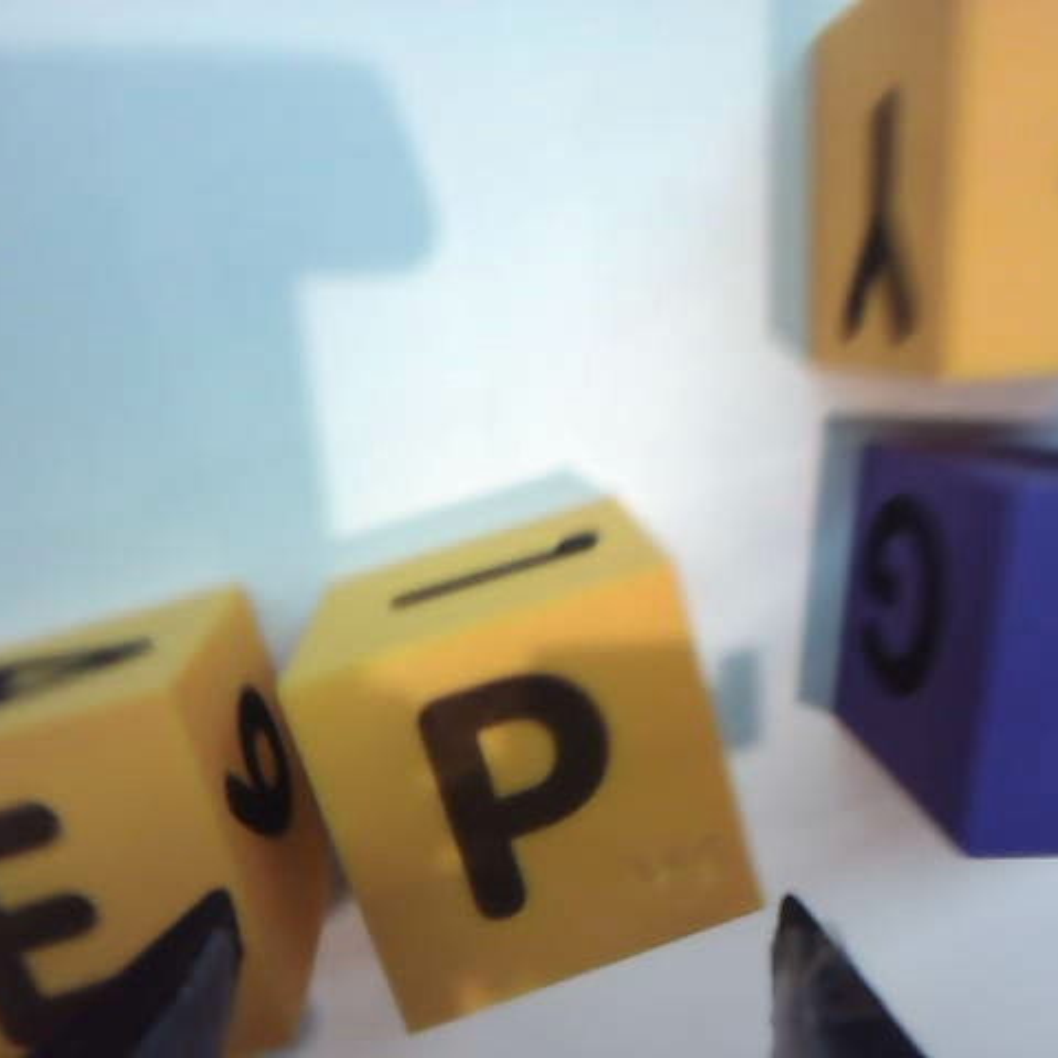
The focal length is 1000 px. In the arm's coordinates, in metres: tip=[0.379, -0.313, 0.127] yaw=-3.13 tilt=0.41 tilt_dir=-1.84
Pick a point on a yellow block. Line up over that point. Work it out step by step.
Yellow block: pixel (497, 704)
Going straight down, the gripper lands at: (497, 804)
Offset right in the image ≈ 0.000 m
Offset up in the image ≈ 0.014 m
Image right, in the arm's axes = (cos(yaw), sin(yaw)) = (cos(-3.13), sin(-3.13)) = (-1.000, -0.012)
Image up, in the arm's axes = (-sin(yaw), cos(yaw)) = (0.012, -1.000)
Move = offset right * image right + offset up * image up = 0.000 * (-1.000, -0.012) + 0.014 * (0.012, -1.000) = (0.000, -0.014) m
Target = tip + move = (0.379, -0.313) + (0.000, -0.014) = (0.379, -0.327) m
Length of the move = sqrt(0.000^2 + (-0.014)^2) = 0.014 m
Lined up to begin with (within 0.02 m)? 0.014 < 0.02, so yes
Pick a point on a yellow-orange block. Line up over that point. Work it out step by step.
Yellow-orange block: pixel (84, 781)
Going straight down, the gripper lands at: (497, 804)
Offset right in the image ≈ -0.048 m
Offset up in the image ≈ 0.005 m
Image right, in the arm's axes = (cos(yaw), sin(yaw)) = (cos(-3.13), sin(-3.13)) = (-1.000, -0.012)
Image up, in the arm's axes = (-sin(yaw), cos(yaw)) = (0.012, -1.000)
Move = offset right * image right + offset up * image up = -0.048 * (-1.000, -0.012) + 0.005 * (0.012, -1.000) = (0.048, -0.004) m
Target = tip + move = (0.379, -0.313) + (0.048, -0.004) = (0.427, -0.317) m
Length of the move = sqrt(0.048^2 + (-0.004)^2) = 0.048 m
Lined up to begin with (within 0.02 m)? 0.048 >= 0.02, so no
